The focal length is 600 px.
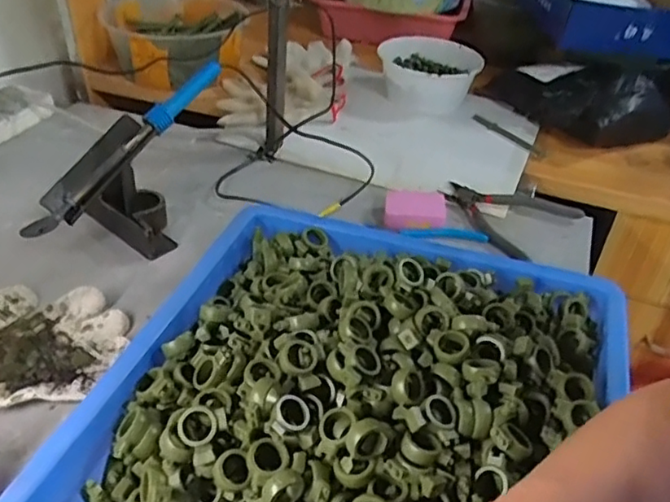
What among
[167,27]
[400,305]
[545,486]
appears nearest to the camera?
[545,486]

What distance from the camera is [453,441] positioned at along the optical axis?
39.9 cm

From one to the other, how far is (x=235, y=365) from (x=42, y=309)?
0.816 ft

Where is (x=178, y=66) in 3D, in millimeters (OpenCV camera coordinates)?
(-251, -298, 988)

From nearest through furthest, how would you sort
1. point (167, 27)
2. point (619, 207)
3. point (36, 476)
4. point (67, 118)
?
point (36, 476) → point (619, 207) → point (67, 118) → point (167, 27)

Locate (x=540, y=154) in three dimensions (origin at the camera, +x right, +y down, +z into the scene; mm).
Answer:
(312, -145, 897)

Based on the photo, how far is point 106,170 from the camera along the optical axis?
0.664 metres

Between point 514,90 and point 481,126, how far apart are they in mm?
121

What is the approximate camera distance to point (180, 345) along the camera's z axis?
474 mm

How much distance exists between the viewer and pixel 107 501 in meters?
0.405

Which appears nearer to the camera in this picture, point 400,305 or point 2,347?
point 400,305

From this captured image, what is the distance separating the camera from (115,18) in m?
1.055

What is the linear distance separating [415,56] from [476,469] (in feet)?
2.774

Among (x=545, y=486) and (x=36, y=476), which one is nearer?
(x=545, y=486)

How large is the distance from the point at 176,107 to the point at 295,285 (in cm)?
32.7

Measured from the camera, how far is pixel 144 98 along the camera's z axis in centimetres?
104.3

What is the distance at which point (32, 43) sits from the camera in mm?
1107

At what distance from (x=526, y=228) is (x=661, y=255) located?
0.804 feet

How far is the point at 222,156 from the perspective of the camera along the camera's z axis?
0.889 metres

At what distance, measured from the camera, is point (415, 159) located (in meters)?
0.929

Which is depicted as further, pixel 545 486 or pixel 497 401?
pixel 497 401

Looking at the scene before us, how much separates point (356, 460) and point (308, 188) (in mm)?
494

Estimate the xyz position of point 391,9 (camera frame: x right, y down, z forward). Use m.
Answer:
(0.113, -0.478, 1.192)
